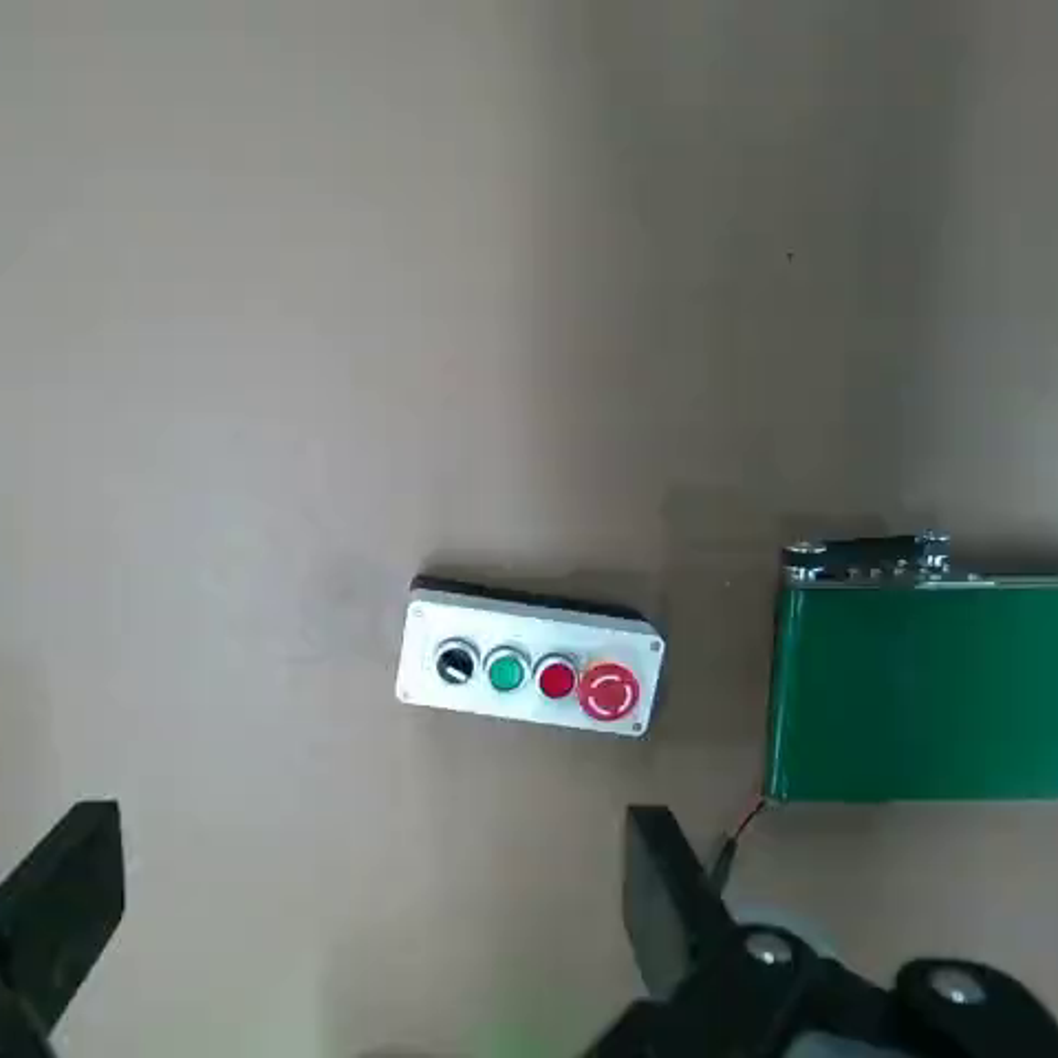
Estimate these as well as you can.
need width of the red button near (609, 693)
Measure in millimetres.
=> ~38mm
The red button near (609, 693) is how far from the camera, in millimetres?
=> ~544mm
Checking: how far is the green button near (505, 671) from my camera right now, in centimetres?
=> ~55.4cm
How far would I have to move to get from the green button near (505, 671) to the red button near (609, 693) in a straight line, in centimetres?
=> ~6.7cm
